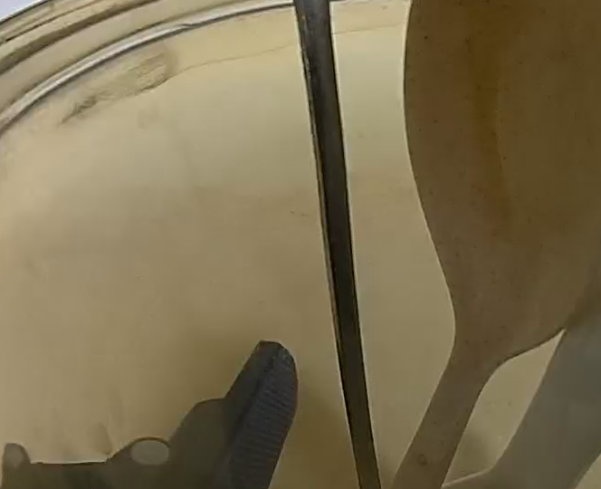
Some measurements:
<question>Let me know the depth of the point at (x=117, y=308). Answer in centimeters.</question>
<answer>The depth is 24 centimeters.</answer>
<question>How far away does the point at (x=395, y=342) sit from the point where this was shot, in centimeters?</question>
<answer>Roughly 21 centimeters from the viewpoint.</answer>
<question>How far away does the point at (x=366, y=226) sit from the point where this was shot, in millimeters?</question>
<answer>Approximately 266 millimeters.</answer>
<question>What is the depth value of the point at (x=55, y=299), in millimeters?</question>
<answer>Its depth is about 242 millimeters.</answer>
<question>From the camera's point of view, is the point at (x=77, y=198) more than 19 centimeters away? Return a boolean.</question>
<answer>True</answer>
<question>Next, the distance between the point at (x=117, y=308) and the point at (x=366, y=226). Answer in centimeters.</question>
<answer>Around 12 centimeters, point to point.</answer>
